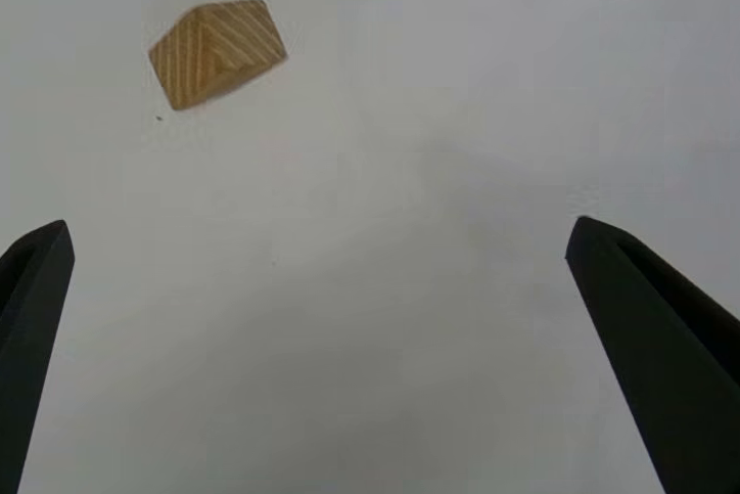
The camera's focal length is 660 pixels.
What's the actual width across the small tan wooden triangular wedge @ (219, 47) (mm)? 30 millimetres wide.
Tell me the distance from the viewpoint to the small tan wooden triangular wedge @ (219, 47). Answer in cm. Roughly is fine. 23 centimetres.
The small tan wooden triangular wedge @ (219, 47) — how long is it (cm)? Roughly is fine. Estimated 5 centimetres.
